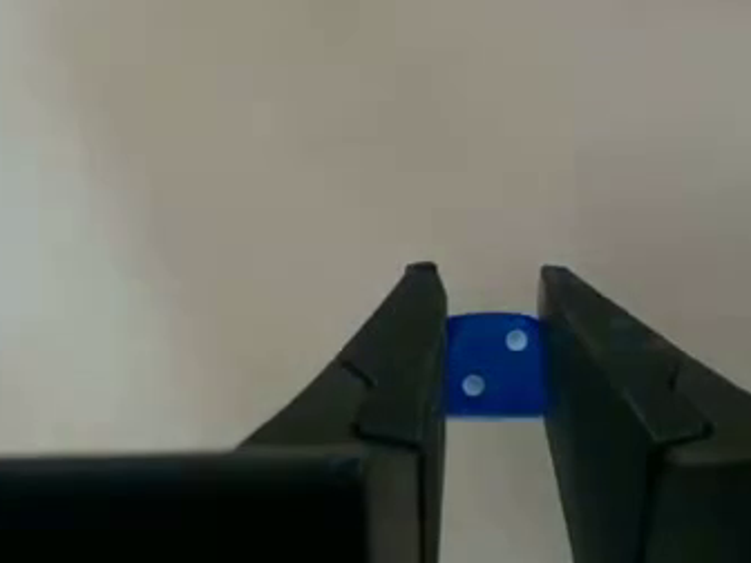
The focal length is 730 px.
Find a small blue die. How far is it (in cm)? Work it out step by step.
Position in the image: (492, 365)
Edges: (496, 313), (496, 418)
Apparent span = 418 - 313 = 105 px
Actual span ≈ 1.4 cm
Distance from the camera = focal length × actual span / apparent span = 730 × 1.4 / 105 = 9.7 cm
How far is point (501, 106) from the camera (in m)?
0.137
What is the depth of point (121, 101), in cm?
17.2
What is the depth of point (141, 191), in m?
0.167
